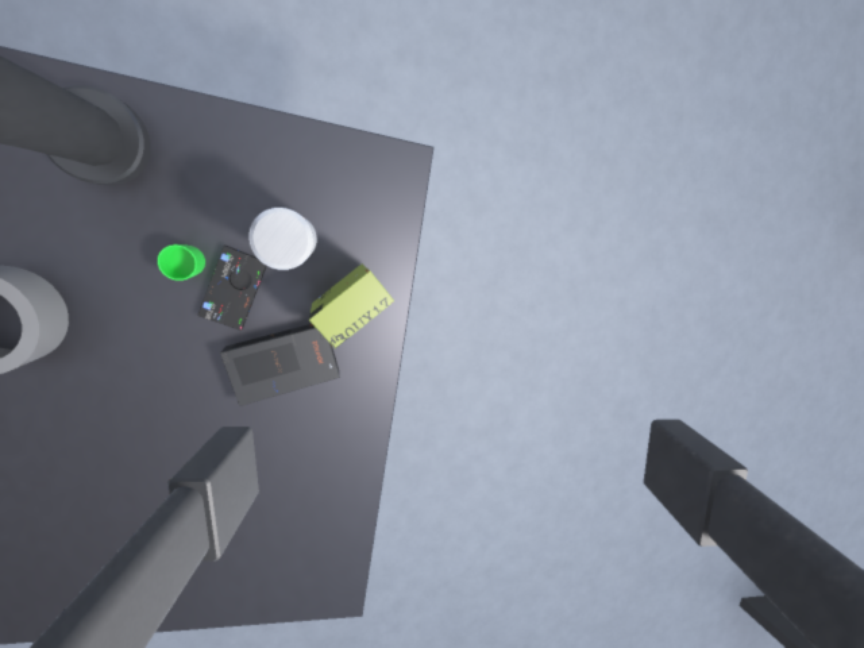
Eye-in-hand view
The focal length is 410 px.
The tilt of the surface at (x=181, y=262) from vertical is 90 degrees.
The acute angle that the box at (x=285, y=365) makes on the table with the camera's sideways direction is 12 degrees.
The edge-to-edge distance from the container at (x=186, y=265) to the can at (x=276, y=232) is 3 in.
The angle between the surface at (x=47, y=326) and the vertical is 0 degrees.
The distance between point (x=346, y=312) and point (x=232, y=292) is 6 in.
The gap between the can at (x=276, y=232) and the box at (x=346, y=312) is 2 in.
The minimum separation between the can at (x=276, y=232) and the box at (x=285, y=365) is 3 in.
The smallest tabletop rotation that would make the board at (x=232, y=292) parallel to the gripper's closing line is 66 degrees.
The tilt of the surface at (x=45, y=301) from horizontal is 90 degrees.
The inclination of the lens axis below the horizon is 72 degrees.
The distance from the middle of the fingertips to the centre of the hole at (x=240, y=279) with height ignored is 5 in.
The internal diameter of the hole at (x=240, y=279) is 1 in.
